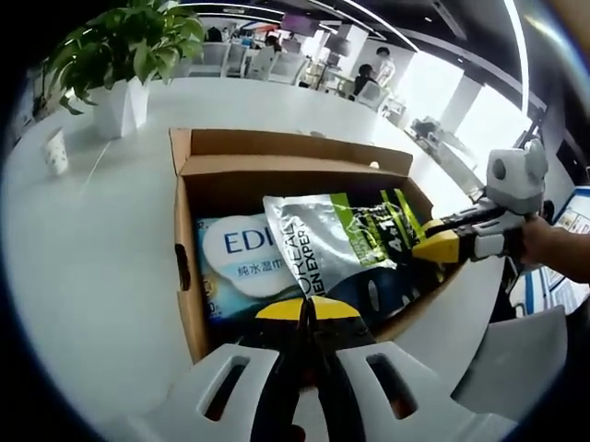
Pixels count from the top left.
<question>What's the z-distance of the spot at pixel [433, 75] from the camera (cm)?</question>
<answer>324.2 centimetres</answer>
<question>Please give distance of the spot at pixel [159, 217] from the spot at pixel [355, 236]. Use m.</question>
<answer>0.220 metres</answer>
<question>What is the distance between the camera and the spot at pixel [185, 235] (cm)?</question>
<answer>10.8 centimetres</answer>
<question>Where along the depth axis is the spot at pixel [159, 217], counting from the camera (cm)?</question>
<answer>18.8 centimetres</answer>
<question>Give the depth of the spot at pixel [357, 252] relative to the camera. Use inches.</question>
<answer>5.9 inches</answer>
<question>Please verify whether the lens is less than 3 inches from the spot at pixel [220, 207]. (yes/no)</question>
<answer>no</answer>
